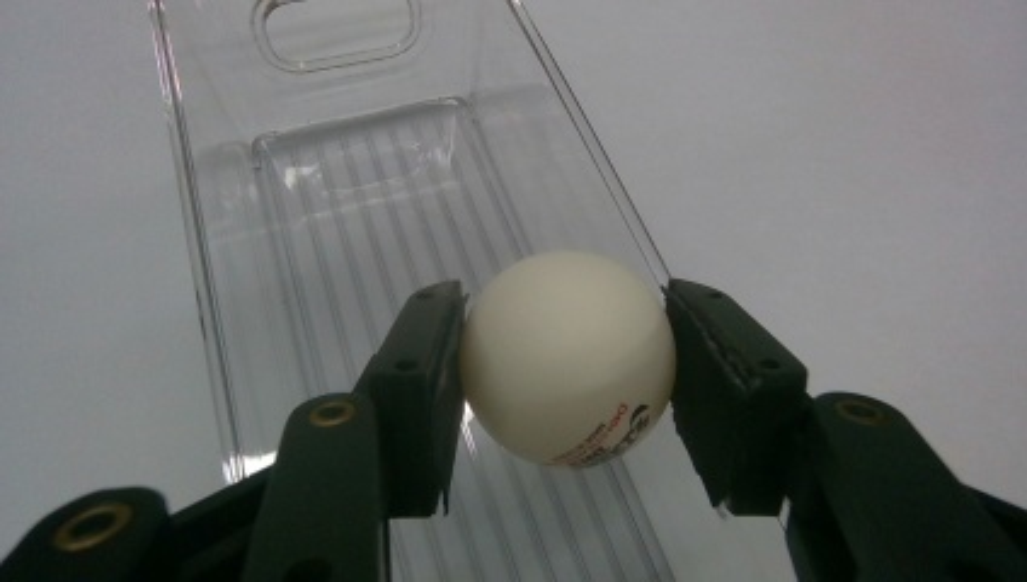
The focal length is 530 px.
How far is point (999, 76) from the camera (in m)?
0.28
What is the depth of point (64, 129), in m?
0.21
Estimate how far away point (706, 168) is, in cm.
23.2
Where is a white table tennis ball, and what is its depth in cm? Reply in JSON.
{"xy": [567, 340], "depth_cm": 7.6}
